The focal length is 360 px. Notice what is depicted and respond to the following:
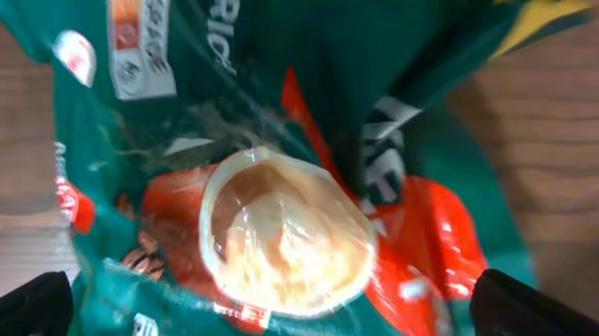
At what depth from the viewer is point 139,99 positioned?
0.293ft

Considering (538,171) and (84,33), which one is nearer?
(84,33)

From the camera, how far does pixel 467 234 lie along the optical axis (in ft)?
0.487

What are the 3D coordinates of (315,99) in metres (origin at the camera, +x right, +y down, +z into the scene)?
(0.004, -0.019, 0.100)

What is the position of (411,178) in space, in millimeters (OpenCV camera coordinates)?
(43, 4, 142)

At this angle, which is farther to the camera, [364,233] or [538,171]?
[538,171]

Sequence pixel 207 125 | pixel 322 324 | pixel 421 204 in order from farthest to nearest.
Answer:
pixel 421 204
pixel 322 324
pixel 207 125

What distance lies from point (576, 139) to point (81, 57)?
22.8 cm

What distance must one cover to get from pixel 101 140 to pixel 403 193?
0.311ft

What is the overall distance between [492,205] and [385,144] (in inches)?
2.62

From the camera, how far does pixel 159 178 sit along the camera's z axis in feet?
0.325

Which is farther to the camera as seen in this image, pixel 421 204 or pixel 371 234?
pixel 421 204

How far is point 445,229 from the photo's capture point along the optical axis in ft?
0.483

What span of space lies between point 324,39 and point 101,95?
0.062 meters

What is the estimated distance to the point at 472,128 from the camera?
0.191 meters

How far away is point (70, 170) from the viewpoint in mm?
126

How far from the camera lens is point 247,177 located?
0.091 meters

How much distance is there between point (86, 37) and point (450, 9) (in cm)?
9.8

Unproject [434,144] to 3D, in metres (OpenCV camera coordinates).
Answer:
(0.053, -0.010, 0.147)

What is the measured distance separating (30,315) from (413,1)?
0.394ft

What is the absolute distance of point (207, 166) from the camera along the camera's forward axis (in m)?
0.092

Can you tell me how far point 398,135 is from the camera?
11.5cm

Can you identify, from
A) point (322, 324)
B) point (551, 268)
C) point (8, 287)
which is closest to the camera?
point (322, 324)
